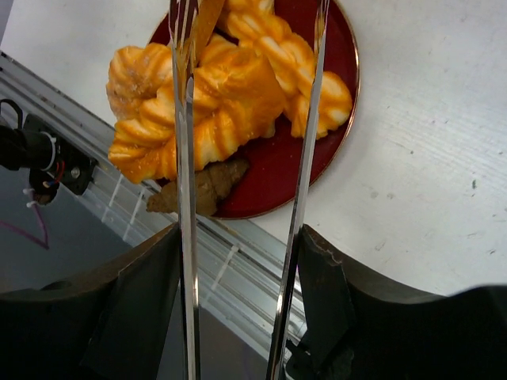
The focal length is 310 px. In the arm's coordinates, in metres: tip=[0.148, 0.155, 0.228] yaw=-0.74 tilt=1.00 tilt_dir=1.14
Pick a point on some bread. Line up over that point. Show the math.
Bread: pixel (229, 95)
Spot straight below the gripper: (331, 217)
Error right in the image ≈ -0.073 m
Error up in the image ≈ 0.114 m
Image right, in the arm's axes = (cos(yaw), sin(yaw)) = (cos(-0.74), sin(-0.74)) = (0.738, -0.674)
Image up, in the arm's axes = (-sin(yaw), cos(yaw)) = (0.674, 0.738)
Move = error right × image right + error up × image up = -0.073 × (0.738, -0.674) + 0.114 × (0.674, 0.738) = (0.023, 0.133) m
Target = tip + move = (0.148, 0.155) + (0.023, 0.133) = (0.171, 0.288) m
Distance to move = √(0.023² + 0.133²) = 0.135 m
Lined up already (within 0.02 m)? 0.135 ≥ 0.02, so no
